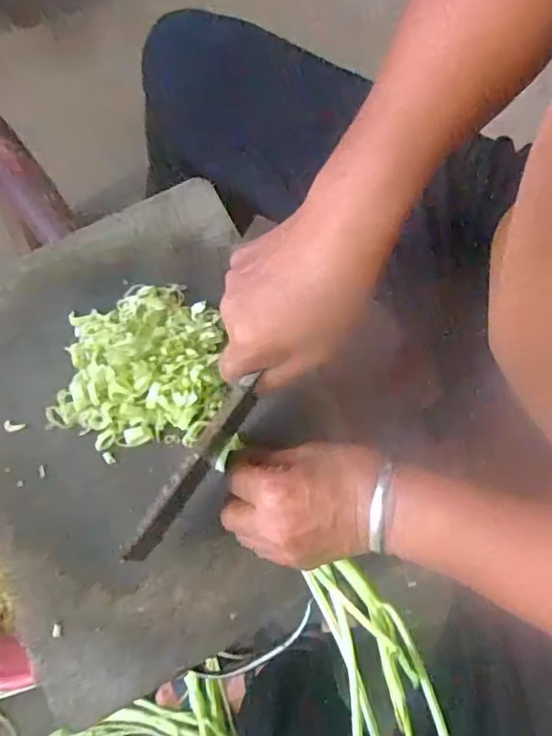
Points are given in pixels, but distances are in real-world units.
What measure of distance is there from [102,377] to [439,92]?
296 mm

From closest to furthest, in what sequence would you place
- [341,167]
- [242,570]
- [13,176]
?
[341,167]
[242,570]
[13,176]

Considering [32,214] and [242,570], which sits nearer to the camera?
[242,570]

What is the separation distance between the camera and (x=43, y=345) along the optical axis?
463 millimetres

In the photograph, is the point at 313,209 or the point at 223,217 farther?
the point at 223,217

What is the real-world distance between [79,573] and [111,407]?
123 millimetres

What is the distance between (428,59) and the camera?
0.272 m

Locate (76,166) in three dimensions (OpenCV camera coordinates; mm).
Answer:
(-323, -331, 947)

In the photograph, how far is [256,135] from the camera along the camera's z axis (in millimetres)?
508

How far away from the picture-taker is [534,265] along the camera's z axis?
259mm

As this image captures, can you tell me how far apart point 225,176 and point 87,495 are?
12.26 inches

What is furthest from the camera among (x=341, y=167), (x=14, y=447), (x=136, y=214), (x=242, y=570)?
(x=136, y=214)

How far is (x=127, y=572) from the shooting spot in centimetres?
40.5

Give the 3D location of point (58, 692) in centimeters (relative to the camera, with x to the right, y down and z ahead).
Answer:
(-15.1, 22.7, 38.6)

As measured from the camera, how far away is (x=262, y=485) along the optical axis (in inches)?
13.09

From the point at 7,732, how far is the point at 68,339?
575 millimetres

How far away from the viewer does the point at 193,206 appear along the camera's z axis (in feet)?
1.609

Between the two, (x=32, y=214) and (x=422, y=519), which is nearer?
(x=422, y=519)

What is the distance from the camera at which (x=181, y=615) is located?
39.3 centimetres

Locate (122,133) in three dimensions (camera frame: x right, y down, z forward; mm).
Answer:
(-251, -391, 955)

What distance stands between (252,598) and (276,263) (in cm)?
24.2

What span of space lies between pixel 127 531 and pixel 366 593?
182 millimetres

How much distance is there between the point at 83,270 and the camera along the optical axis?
1.561 feet
